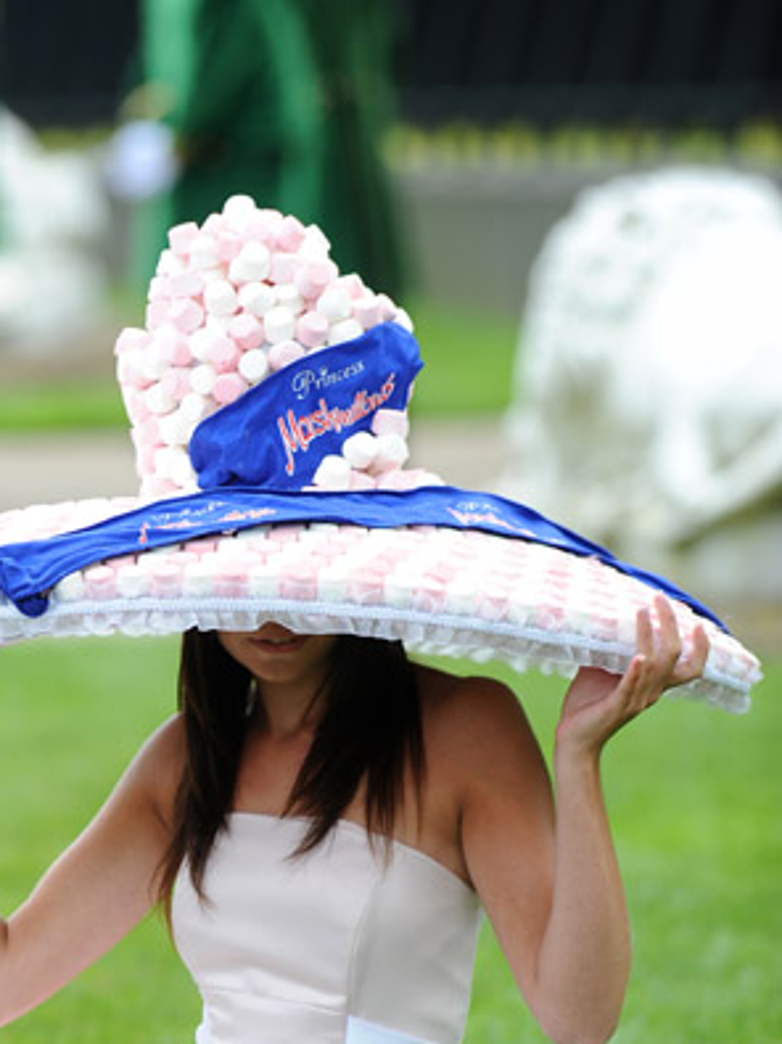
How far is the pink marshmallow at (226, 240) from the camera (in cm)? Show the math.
Edge pixels: (206, 219), (234, 257)
True size ≈ 5.1 cm
Size in pixels = sqrt((234 - 206)^2 + (257 - 219)^2) = 47 px
Focal length ≈ 5350 px
Distance = focal length * true size / size in pixels = 5350 * 5.1 / 47 = 580.5 cm
